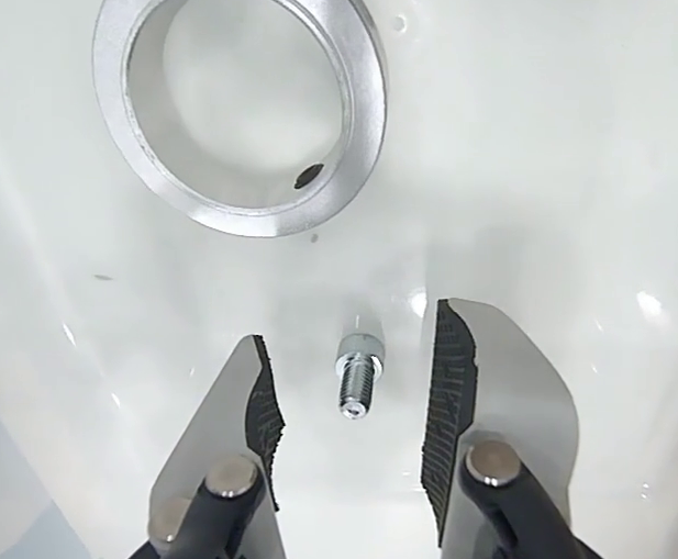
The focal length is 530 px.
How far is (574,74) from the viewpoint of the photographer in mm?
99

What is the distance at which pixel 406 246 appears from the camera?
0.122 metres

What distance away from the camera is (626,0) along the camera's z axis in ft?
0.300

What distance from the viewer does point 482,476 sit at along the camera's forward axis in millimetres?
78

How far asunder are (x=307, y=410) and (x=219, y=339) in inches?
1.31

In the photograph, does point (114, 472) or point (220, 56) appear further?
point (114, 472)

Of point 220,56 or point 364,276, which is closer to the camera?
point 220,56

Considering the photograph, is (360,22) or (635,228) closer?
(360,22)

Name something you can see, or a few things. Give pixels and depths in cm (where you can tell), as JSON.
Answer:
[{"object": "ring", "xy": [237, 85]}, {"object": "bolt", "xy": [355, 378], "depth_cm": 12.8}]

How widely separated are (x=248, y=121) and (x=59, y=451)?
132 mm

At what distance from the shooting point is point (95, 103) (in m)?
0.114

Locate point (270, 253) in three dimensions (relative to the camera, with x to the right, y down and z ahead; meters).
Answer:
(-0.017, -0.006, 0.128)

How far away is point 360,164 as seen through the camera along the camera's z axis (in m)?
0.100

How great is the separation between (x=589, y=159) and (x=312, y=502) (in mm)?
140

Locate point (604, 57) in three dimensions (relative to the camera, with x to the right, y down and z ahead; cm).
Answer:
(4.8, -4.1, 9.6)

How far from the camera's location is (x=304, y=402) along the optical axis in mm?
153

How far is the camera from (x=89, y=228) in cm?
13.0
